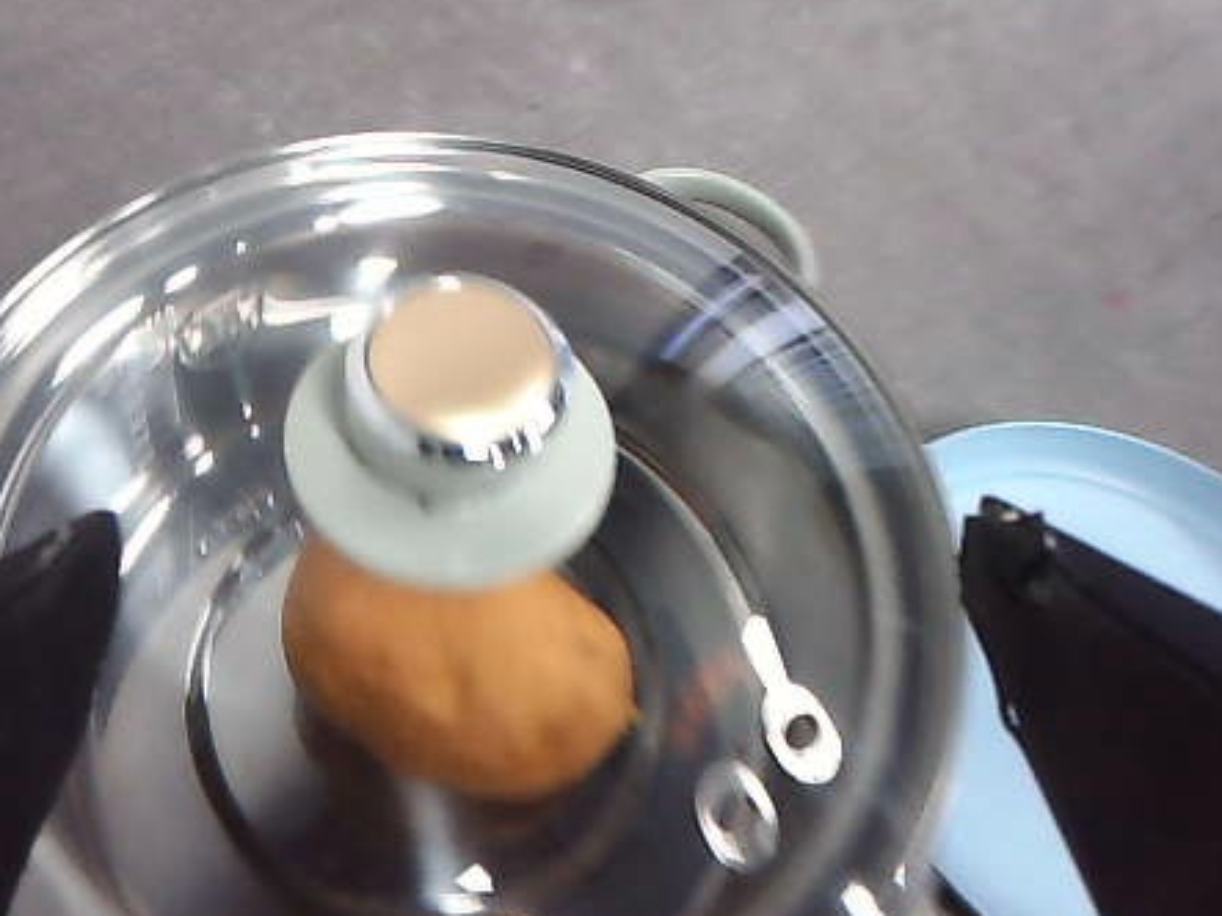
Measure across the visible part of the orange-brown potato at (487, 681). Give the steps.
True size ≈ 9.0 cm
Edges: (289, 653), (633, 702)
Size in the image = sqrt((633 - 289)^2 + (702 - 653)^2) = 347 px
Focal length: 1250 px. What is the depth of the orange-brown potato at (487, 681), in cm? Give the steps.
Distance from the camera = focal length * true size / size in the image = 1250 * 9.0 / 347 = 32.4 cm
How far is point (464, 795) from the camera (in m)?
0.32
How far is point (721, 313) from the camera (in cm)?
35.7
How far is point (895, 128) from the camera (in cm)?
60.9
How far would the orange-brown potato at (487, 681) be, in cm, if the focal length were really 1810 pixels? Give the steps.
Distance from the camera = focal length * true size / size in the image = 1810 * 9.0 / 347 = 46.9 cm
